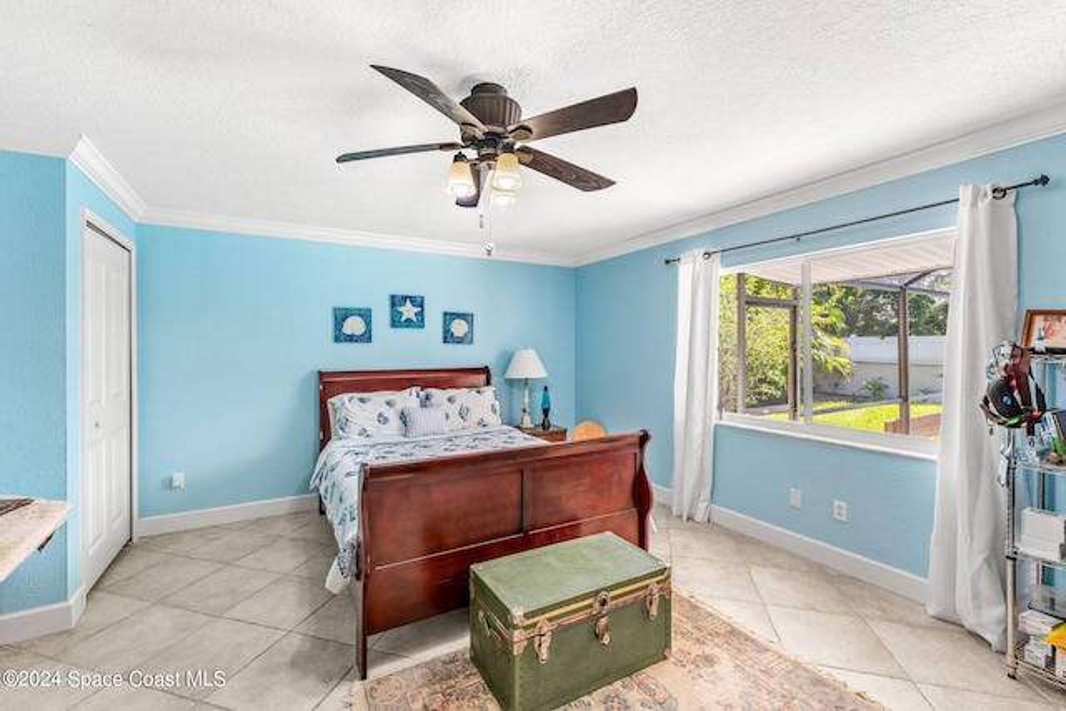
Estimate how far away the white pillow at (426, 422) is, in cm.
376.0
